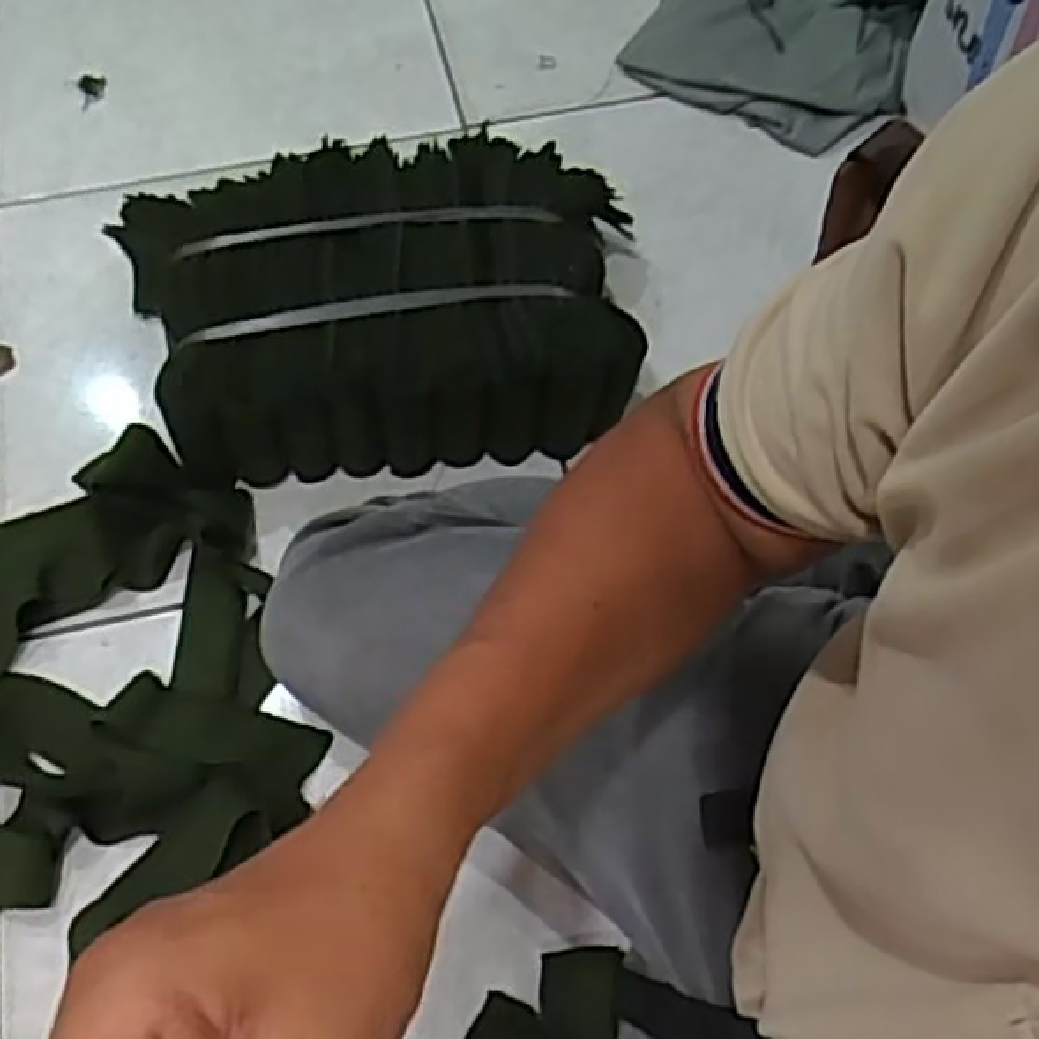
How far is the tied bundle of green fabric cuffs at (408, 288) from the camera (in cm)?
80.7
